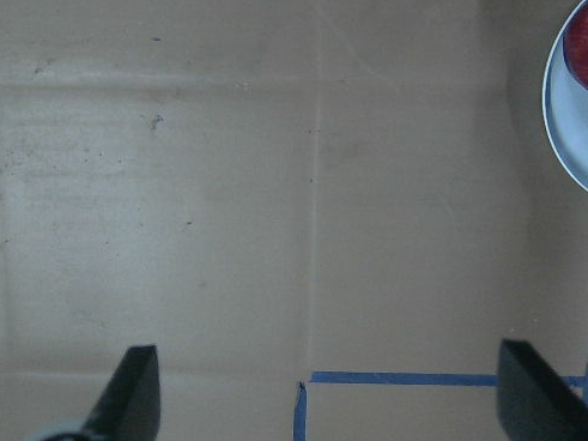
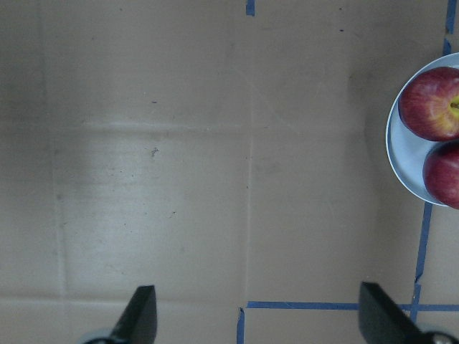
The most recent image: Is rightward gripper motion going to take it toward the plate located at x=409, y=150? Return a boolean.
true
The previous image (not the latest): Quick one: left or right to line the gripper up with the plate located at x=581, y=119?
right
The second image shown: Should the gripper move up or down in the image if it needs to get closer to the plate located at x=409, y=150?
up
